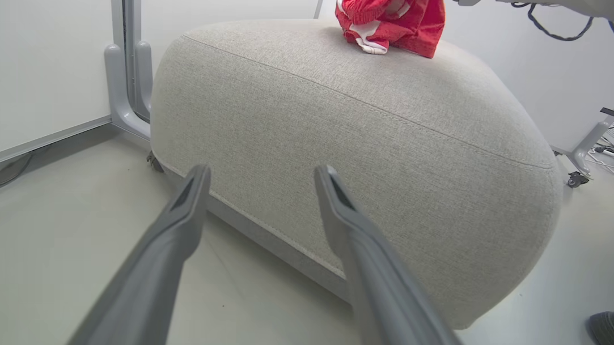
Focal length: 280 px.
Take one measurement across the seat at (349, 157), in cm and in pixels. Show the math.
True size ≈ 52.9 cm
Edges: (152, 105), (559, 214)
Size in the image = √((559 - 152)² + (214 - 105)²) = 421 px
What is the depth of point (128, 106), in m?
0.67
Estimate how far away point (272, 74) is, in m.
0.34
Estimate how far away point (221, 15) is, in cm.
82.6
